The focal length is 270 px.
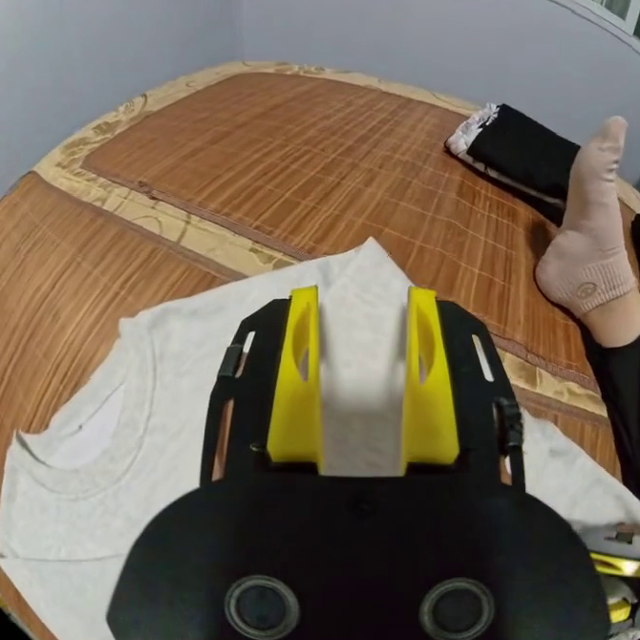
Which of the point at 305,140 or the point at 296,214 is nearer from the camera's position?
the point at 296,214

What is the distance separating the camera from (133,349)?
255 mm

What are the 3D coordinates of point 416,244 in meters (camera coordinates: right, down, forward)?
(0.129, -0.102, 0.336)

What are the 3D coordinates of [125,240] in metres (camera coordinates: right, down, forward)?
(-0.304, -0.113, 0.349)

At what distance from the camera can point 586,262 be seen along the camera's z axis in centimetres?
22.9

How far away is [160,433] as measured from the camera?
22.7 cm

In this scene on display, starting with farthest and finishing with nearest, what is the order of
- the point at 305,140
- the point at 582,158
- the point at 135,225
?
the point at 305,140 → the point at 135,225 → the point at 582,158

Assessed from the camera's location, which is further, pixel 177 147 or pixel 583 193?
pixel 177 147

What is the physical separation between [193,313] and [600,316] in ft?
1.650

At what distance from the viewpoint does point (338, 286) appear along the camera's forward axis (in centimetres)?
27.1

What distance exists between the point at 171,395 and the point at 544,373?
1.340 ft

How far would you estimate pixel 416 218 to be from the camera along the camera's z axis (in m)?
0.361

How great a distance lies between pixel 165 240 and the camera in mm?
345

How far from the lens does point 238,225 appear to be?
1.159 feet

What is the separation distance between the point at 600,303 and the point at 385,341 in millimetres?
305

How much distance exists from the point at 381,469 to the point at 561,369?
0.853 ft

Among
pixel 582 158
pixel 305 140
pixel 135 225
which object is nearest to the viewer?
pixel 582 158

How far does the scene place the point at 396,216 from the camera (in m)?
0.362

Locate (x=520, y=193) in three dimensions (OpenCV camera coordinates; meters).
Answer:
(0.393, -0.250, 0.400)

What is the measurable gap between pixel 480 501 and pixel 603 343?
38.4 centimetres

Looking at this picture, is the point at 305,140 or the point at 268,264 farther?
the point at 305,140

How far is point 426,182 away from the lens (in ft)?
1.330

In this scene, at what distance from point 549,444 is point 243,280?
0.374 meters
